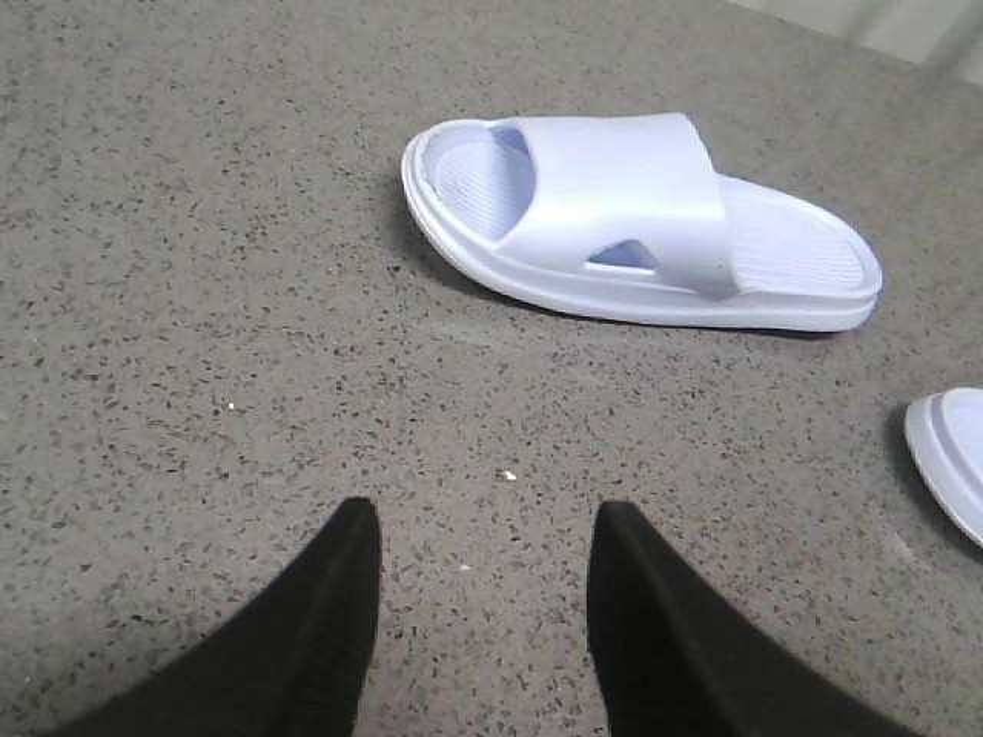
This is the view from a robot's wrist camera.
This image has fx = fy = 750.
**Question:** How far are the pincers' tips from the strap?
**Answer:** The strap is 213 millimeters away.

